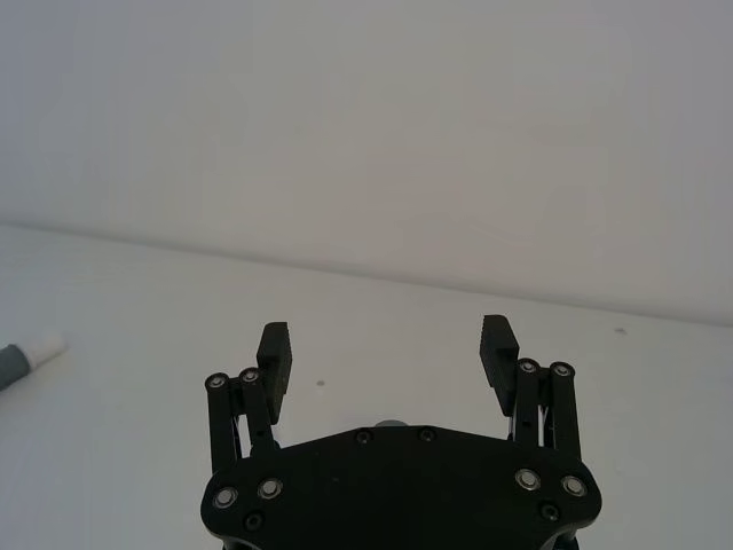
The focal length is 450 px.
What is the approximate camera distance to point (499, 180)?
48.8 cm

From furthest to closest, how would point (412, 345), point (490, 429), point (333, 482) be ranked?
point (412, 345), point (490, 429), point (333, 482)

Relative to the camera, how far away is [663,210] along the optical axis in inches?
18.21

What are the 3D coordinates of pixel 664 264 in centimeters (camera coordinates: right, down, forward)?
(32.4, -1.1, 48.7)

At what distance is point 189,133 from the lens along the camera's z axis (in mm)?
555

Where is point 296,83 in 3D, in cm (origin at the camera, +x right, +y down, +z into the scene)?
(-8.0, -21.0, 49.1)

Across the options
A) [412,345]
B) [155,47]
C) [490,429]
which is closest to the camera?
[490,429]

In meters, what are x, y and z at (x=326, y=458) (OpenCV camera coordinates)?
(-0.010, 0.046, 0.111)

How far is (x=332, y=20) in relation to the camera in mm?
448

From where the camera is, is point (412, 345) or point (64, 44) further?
point (64, 44)

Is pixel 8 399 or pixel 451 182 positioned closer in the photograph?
pixel 8 399

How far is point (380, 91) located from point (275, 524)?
449mm

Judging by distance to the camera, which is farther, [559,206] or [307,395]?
[559,206]

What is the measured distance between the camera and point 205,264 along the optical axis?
0.561m

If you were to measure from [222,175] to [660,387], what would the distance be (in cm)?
52.6

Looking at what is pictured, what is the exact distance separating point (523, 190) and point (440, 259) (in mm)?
127

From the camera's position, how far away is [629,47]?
40.4 cm

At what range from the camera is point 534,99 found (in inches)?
17.34

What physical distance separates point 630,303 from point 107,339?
0.556 meters

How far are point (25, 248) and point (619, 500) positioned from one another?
69.9 centimetres

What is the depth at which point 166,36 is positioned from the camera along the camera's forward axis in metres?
0.505

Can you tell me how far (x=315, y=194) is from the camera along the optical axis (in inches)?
21.76

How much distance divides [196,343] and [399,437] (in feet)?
1.142
